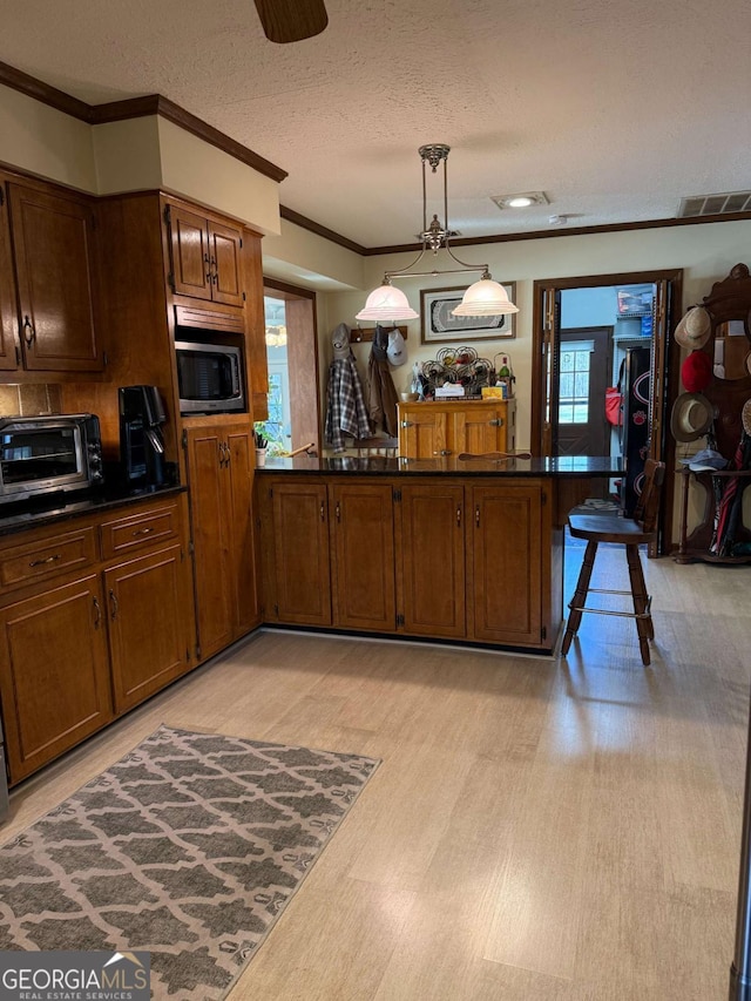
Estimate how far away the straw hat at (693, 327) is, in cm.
504.7
